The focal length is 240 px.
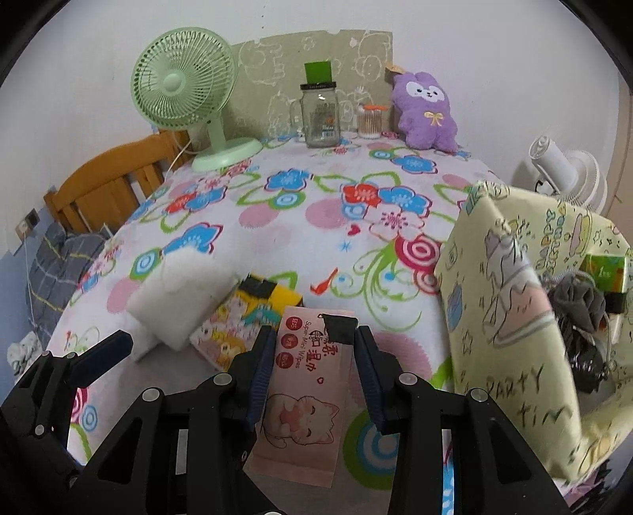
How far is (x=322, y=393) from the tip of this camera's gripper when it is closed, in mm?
33

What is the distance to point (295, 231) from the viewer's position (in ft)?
0.86

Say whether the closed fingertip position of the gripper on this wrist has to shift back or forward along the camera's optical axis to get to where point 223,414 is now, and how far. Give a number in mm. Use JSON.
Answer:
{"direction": "back", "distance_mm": 65}

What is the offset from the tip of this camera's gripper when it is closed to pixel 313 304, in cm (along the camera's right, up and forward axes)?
(-0.1, 1.0, 6.5)

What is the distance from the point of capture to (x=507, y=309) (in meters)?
0.08

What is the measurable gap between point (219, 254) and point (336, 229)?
0.13 meters

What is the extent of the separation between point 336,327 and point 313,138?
0.44 metres

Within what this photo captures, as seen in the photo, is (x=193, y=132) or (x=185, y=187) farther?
(x=193, y=132)

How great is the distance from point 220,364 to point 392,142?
528 mm

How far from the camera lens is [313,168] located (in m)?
0.38

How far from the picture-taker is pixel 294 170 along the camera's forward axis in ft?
1.26

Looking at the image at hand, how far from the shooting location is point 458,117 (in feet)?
1.57

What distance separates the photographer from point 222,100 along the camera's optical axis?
0.34 meters

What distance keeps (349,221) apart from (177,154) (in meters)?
0.58

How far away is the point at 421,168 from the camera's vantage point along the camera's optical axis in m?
0.36

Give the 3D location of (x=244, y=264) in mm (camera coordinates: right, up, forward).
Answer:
(-69, 7, 236)

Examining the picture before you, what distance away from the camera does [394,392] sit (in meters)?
0.07

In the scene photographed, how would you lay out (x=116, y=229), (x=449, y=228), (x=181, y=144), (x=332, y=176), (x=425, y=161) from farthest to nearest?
(x=116, y=229), (x=181, y=144), (x=425, y=161), (x=332, y=176), (x=449, y=228)

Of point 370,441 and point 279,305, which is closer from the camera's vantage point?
point 370,441

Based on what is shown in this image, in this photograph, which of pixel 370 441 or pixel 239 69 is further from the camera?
pixel 239 69

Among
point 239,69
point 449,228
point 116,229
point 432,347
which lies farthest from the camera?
point 116,229

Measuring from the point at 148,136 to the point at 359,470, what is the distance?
84.5cm

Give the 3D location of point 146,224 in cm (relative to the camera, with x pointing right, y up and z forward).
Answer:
(-28.3, 7.9, 33.4)

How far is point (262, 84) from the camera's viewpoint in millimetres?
467

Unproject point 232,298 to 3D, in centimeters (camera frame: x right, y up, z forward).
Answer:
(-6.1, -2.0, 17.5)

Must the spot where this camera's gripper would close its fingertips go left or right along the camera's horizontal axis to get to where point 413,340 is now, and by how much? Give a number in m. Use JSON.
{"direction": "right", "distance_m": 0.071}

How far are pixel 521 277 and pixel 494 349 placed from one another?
0.04 m
